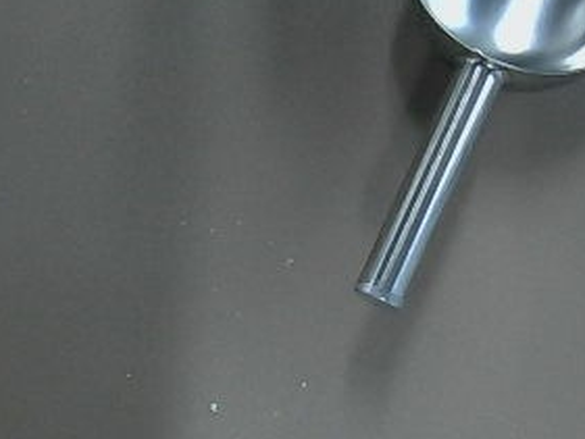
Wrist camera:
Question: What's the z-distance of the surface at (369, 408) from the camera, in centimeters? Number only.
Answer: 38.7

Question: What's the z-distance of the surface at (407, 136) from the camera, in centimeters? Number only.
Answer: 39.6

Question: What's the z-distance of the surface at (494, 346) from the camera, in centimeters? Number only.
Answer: 38.9

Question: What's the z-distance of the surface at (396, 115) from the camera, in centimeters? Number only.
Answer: 39.7

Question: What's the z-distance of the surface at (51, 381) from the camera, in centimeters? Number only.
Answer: 39.0

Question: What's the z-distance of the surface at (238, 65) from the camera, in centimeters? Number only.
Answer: 39.9

